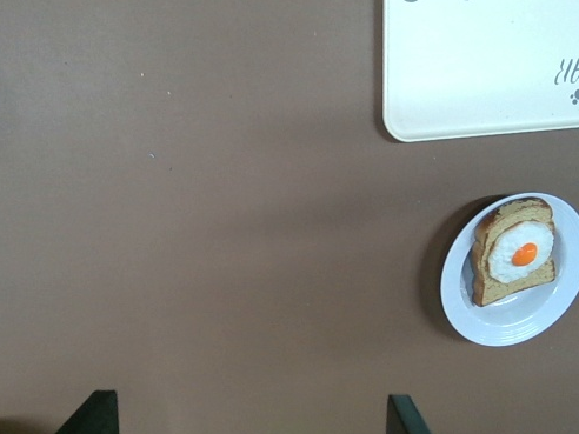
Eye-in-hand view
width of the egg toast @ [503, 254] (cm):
10.4
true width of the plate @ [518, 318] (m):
0.218
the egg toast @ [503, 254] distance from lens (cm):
57.7
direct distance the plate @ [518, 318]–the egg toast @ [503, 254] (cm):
12.8
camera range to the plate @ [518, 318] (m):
0.647
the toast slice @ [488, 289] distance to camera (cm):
61.1
